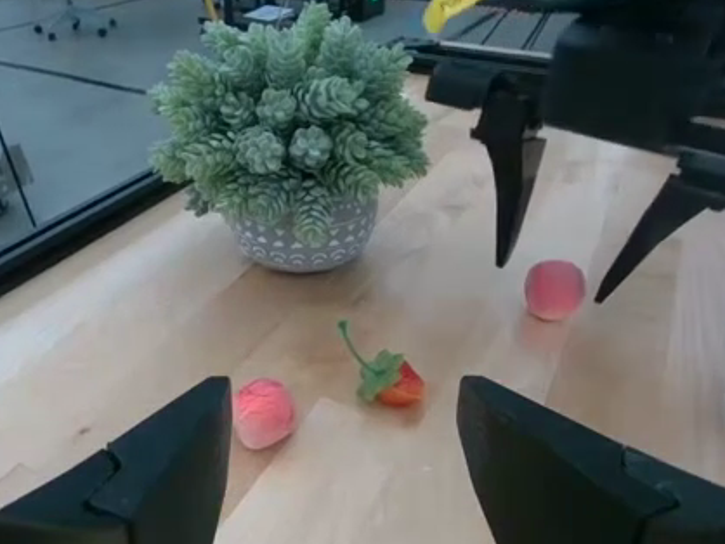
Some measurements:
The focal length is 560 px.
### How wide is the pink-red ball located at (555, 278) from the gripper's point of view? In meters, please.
0.031 meters

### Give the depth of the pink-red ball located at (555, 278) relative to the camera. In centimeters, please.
30.1 centimeters

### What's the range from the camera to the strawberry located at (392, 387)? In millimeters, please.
255 millimeters

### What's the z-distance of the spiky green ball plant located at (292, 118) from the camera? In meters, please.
0.272 meters

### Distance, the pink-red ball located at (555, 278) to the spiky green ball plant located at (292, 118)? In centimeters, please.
16.3 centimeters

